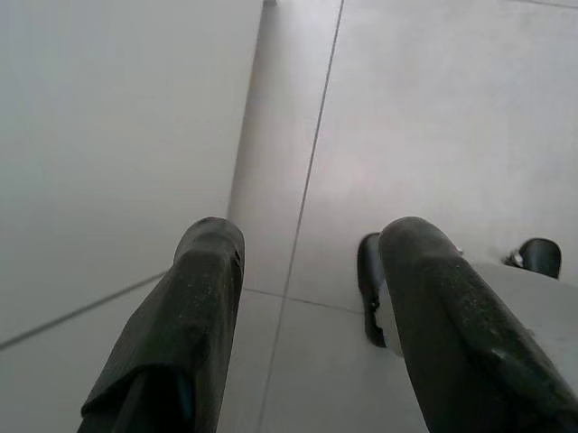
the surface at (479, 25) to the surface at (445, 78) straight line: 10.3 centimeters
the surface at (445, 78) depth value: 61.6 centimeters
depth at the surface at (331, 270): 64.4 centimeters
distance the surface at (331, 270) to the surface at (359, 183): 15.8 centimeters
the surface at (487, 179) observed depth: 61.7 centimeters
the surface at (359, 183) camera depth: 63.4 centimeters
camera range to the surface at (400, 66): 62.0 centimeters
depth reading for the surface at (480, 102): 61.4 centimeters
